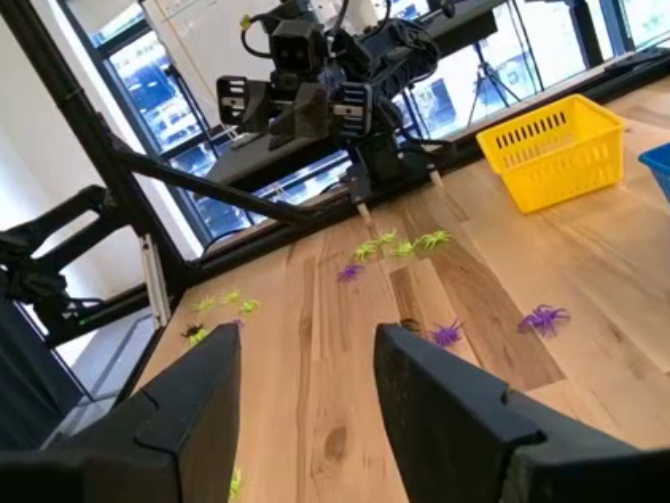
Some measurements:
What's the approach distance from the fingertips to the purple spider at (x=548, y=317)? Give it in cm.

23.6 cm

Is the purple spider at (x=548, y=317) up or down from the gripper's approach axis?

down

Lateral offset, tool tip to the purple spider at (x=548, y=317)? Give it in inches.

right: 7.6 in

